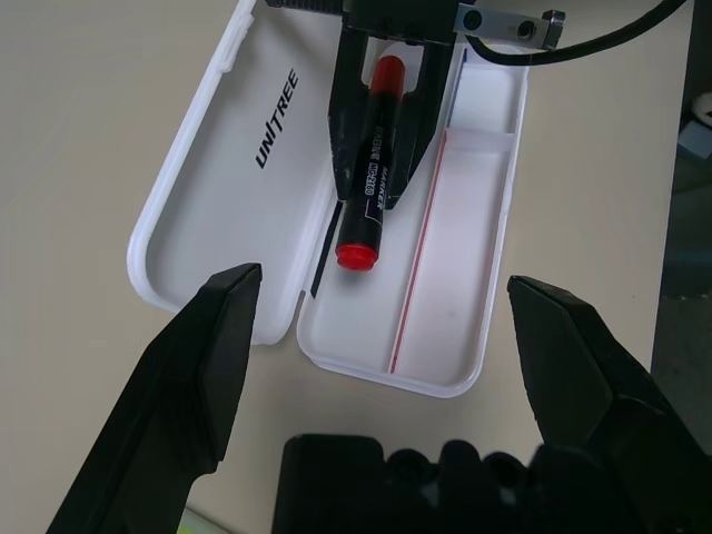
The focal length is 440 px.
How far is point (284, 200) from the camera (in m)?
0.207
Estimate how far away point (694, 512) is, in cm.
6.2
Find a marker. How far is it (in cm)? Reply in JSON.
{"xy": [362, 223], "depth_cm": 18.5}
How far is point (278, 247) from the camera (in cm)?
20.5
